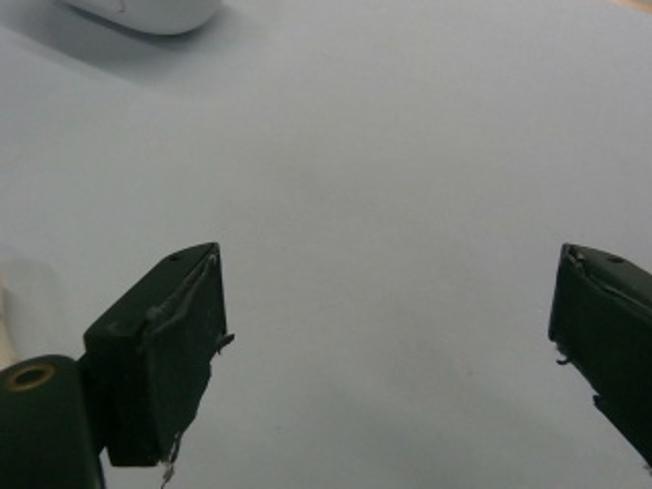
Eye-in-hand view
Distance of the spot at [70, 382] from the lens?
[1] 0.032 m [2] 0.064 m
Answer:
[2] 0.064 m
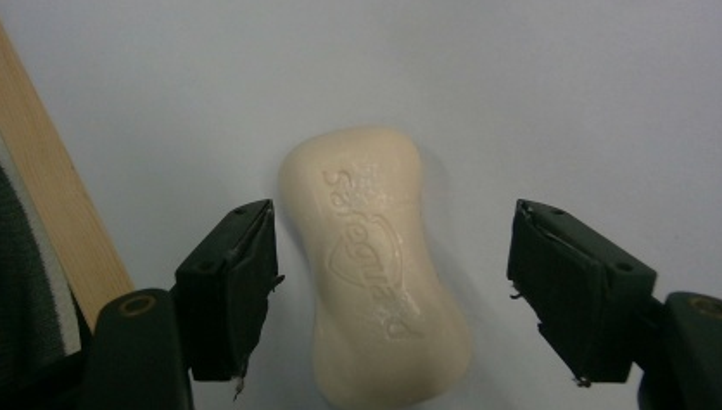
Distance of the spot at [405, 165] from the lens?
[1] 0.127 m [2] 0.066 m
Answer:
[1] 0.127 m
